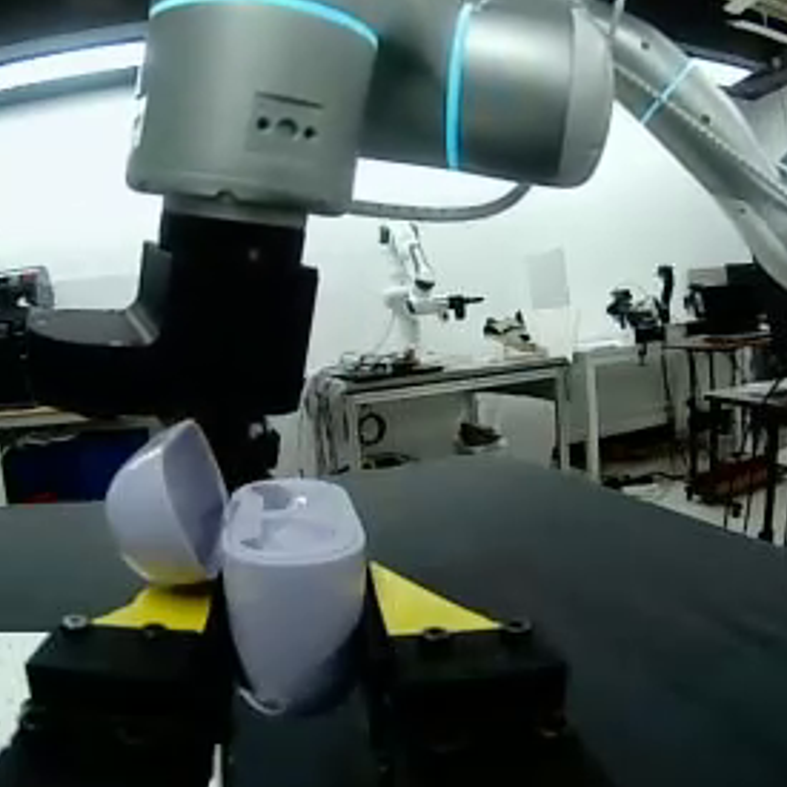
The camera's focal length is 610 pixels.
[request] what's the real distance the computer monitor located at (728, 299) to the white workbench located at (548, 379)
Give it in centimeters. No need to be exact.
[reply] 103 centimeters
